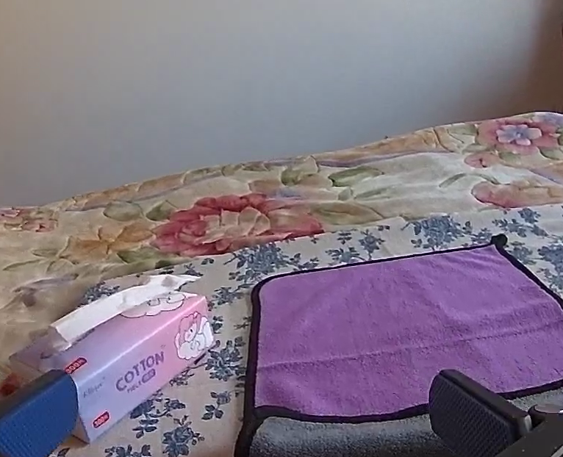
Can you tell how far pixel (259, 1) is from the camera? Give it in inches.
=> Somewhere near 65.6 inches.
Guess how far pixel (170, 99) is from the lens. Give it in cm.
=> That's 174.3 centimetres.
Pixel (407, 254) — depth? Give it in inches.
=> Roughly 24.8 inches from the viewpoint.
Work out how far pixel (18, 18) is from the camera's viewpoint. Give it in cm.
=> Pixel (18, 18) sits about 158.2 centimetres away.
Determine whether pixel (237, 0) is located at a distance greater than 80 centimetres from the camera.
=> yep
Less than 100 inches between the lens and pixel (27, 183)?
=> yep
